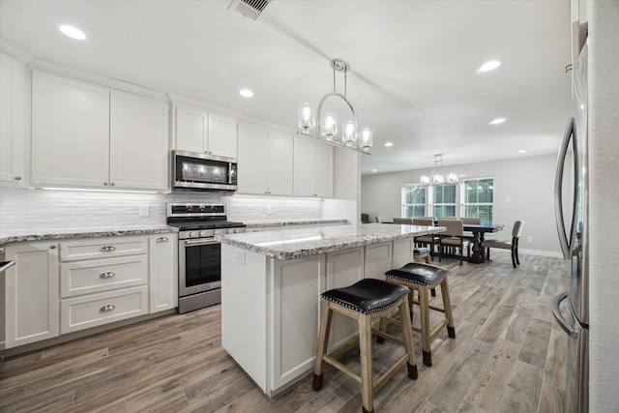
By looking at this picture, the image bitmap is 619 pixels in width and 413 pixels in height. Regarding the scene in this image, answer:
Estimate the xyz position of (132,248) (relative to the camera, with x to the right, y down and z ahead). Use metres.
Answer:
(-1.71, 0.40, 2.41)

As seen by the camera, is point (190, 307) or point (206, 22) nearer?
point (206, 22)

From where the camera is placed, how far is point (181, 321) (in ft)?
8.23

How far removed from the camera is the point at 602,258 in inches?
29.0

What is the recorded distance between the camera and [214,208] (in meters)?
3.42

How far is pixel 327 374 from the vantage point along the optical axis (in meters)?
1.69

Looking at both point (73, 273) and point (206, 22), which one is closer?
point (206, 22)

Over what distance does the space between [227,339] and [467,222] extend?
6152 mm

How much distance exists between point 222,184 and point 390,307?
8.42 ft

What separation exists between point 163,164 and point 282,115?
167 centimetres

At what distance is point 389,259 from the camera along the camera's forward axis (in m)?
2.38

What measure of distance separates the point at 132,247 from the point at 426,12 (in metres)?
3.08

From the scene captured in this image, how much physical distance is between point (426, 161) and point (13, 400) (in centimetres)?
749

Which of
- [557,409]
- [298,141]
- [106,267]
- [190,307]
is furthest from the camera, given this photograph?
[298,141]

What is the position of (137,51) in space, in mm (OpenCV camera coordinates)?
(-1412, -1273, 2055)

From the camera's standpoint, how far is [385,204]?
9086mm

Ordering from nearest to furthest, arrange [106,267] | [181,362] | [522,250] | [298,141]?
[181,362], [106,267], [298,141], [522,250]

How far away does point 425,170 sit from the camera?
7.97m

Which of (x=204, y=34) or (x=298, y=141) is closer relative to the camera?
(x=204, y=34)

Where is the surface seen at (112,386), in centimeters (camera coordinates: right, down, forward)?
(-126, 115, 160)

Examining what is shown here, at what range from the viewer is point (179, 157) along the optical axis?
288 cm

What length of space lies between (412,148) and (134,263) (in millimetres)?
5153

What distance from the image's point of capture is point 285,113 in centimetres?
346
